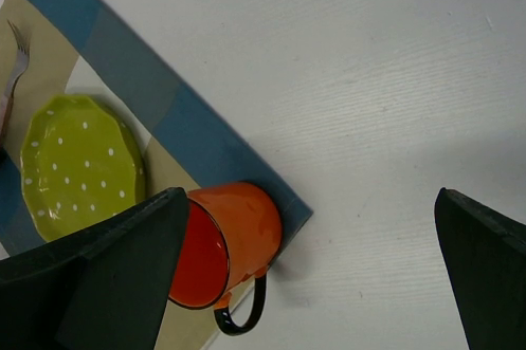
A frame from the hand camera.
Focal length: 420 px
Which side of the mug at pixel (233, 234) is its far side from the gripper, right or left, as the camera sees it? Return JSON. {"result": "left"}
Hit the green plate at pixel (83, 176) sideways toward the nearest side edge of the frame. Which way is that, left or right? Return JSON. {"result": "left"}
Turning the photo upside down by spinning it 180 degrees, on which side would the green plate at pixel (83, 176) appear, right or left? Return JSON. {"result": "right"}
